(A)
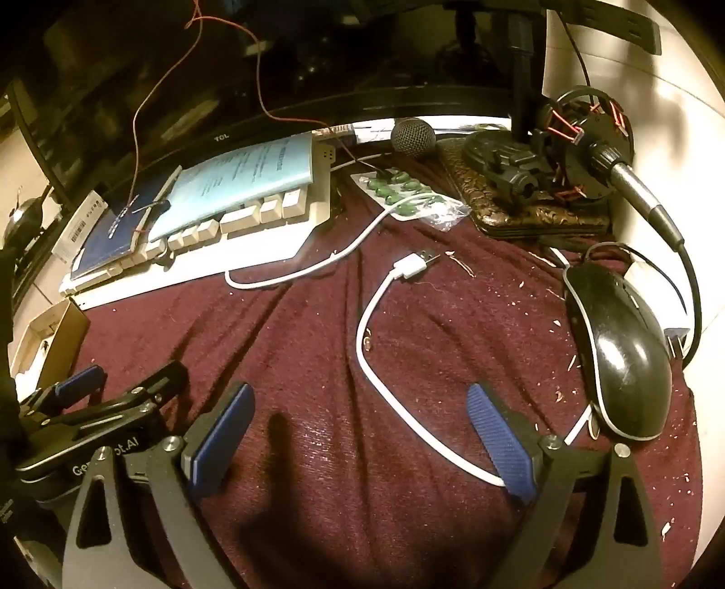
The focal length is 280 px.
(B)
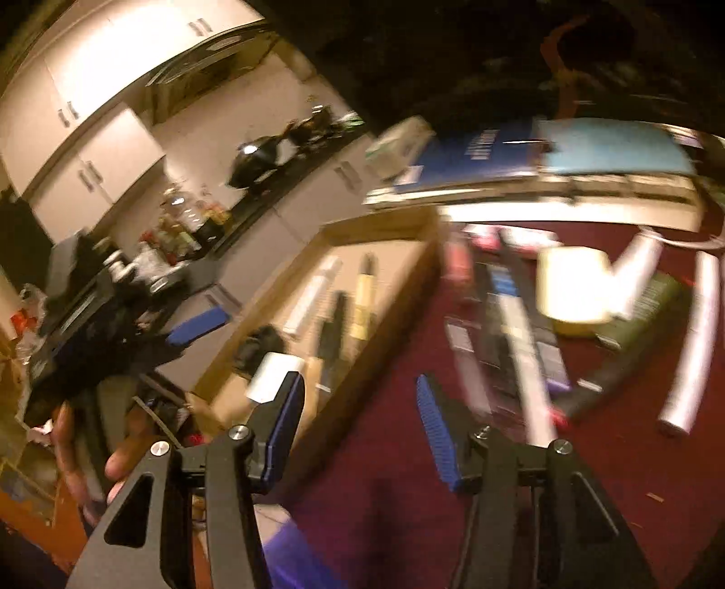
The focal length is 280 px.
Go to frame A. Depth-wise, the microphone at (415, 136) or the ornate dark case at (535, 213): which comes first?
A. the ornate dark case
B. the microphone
A
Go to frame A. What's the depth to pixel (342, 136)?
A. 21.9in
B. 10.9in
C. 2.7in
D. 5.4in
B
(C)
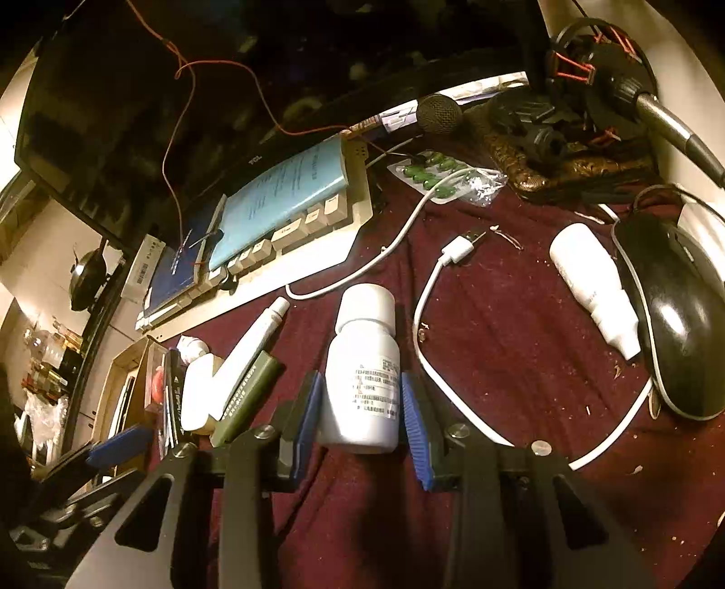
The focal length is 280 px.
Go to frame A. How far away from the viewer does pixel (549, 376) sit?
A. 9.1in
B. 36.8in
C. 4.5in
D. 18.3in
C
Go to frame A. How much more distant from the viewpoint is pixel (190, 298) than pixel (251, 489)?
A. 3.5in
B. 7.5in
A
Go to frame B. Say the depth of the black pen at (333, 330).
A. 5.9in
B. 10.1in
B
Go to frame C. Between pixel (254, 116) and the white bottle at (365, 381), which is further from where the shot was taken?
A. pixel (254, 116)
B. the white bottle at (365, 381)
A
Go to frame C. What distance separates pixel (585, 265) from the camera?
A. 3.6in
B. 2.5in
A
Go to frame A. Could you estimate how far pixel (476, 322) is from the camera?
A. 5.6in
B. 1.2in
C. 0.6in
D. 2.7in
A
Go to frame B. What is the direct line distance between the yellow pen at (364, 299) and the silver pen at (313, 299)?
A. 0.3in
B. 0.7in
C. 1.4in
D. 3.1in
D
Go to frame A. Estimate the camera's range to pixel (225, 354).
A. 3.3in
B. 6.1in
B
